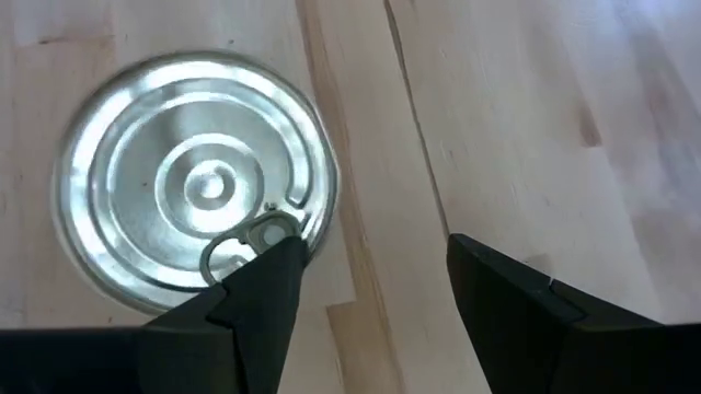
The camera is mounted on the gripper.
- viewer distance to the spot at x=616, y=178: 16.8 cm
- the spot at x=193, y=194 depth value: 14.8 cm
- the spot at x=519, y=320 vs the spot at x=634, y=289 farther: the spot at x=634, y=289
- depth reading for the spot at x=125, y=238: 14.3 cm
- the spot at x=108, y=15 depth (from camera): 16.6 cm
- the spot at x=210, y=164 camera range: 15.0 cm
